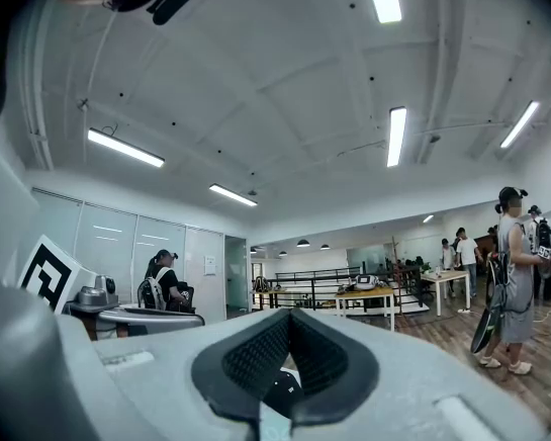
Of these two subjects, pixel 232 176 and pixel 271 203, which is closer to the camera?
pixel 232 176

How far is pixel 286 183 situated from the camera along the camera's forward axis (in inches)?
167.52

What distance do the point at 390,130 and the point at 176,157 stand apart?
377.5 centimetres

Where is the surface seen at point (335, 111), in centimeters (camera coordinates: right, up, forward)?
(93.9, 181.6, 213.8)

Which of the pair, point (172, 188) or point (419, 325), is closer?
point (419, 325)

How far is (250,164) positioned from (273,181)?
78.0cm

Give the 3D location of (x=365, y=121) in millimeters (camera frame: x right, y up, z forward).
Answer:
(1542, 1784, 2201)

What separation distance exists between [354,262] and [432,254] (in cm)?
333.1

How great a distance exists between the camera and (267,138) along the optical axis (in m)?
2.767

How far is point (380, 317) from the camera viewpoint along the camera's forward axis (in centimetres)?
241.1

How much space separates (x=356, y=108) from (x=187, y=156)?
10.779 feet

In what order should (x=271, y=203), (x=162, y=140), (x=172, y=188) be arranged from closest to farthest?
1. (x=162, y=140)
2. (x=172, y=188)
3. (x=271, y=203)

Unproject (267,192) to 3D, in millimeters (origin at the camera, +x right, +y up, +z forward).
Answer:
(-253, 856, 4692)

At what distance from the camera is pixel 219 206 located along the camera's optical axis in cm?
423.8

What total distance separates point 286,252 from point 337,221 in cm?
267.8

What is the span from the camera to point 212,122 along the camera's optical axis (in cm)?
236.7

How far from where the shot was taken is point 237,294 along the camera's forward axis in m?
4.256

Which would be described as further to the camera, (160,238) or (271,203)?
(271,203)

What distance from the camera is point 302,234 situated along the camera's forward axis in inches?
159.34

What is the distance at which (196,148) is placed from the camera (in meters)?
2.797

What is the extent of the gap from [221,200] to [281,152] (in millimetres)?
2180

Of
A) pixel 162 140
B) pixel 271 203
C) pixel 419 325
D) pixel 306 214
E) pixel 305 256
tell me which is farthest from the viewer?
pixel 305 256

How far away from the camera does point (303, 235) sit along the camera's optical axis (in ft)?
13.218
